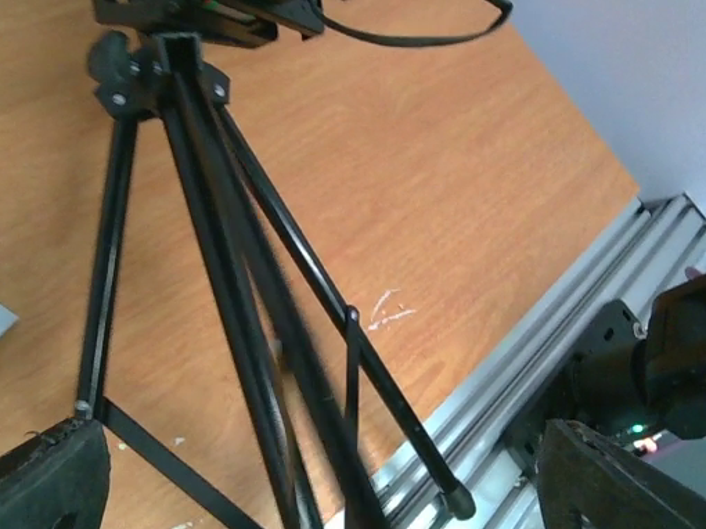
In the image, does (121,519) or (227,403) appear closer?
(121,519)

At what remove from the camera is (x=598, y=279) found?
0.529 m

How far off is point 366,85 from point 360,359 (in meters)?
0.261

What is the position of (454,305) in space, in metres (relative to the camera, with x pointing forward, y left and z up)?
(0.436, -0.080, -0.032)

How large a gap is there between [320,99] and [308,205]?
0.337ft

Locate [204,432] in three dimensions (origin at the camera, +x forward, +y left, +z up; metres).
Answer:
(0.317, 0.088, -0.100)

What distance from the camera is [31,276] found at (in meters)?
0.302

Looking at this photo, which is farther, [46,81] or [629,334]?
[629,334]

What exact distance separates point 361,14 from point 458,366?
0.334 meters

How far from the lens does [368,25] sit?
0.507 m

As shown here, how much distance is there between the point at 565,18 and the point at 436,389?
1.494 ft

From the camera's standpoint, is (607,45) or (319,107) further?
(607,45)

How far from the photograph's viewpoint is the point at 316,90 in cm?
45.0

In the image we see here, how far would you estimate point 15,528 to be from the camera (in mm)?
67

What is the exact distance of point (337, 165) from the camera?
1.414 ft

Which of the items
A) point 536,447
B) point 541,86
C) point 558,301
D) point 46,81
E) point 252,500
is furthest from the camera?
point 541,86

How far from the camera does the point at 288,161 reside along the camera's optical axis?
41.2cm

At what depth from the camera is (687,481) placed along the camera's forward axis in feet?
1.557

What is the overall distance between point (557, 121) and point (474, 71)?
10.9 centimetres

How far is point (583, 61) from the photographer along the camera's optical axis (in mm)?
623

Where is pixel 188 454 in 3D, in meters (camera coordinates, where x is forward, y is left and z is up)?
(0.309, 0.095, -0.110)

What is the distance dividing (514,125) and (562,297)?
0.179 m

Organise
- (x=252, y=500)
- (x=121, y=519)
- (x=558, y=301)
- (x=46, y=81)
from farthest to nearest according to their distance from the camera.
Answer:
1. (x=558, y=301)
2. (x=46, y=81)
3. (x=252, y=500)
4. (x=121, y=519)
